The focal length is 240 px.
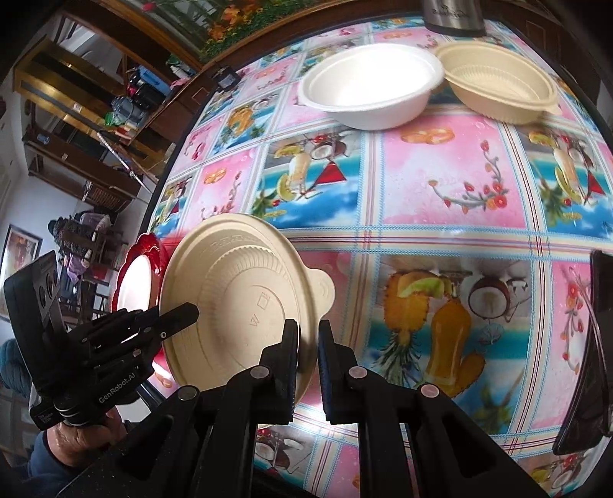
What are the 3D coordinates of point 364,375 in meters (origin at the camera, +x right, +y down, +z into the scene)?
(0.021, 0.038, 0.073)

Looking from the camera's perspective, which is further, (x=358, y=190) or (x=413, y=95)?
(x=358, y=190)

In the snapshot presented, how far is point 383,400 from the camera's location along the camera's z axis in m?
0.061

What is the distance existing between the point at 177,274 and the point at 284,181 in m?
0.147

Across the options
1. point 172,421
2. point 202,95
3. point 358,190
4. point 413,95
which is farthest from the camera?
point 202,95

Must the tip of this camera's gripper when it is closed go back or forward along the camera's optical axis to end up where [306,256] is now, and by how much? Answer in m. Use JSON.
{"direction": "forward", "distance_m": 0.076}

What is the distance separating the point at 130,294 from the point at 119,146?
2.185m

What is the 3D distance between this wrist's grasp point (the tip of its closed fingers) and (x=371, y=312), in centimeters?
6.0

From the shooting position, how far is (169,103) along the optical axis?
1.066 meters

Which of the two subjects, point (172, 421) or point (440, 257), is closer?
point (172, 421)

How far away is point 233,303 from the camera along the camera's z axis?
182mm

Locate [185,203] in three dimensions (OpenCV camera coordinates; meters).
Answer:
(-0.198, -0.103, 0.351)

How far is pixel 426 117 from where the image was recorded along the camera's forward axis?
7.11 inches

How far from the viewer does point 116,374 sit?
95 millimetres

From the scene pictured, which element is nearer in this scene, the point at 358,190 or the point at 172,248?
the point at 358,190

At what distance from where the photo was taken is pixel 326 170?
0.221 m

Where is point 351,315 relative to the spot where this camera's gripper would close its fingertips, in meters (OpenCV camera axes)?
(0.035, 0.002, 0.041)

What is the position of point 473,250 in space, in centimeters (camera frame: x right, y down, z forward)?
(12.3, -1.0, 13.7)

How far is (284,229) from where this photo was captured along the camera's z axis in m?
0.226

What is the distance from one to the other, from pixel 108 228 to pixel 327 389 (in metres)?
3.609

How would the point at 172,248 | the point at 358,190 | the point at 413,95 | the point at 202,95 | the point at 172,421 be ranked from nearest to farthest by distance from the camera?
the point at 172,421 < the point at 413,95 < the point at 358,190 < the point at 172,248 < the point at 202,95

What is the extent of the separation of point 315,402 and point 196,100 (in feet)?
5.482

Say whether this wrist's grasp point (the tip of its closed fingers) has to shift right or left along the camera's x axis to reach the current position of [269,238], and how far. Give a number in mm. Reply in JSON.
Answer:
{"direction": "left", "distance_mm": 19}

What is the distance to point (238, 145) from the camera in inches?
12.59

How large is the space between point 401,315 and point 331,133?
0.202 metres

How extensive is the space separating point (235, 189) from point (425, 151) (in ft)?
0.754

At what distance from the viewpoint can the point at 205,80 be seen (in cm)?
104.2
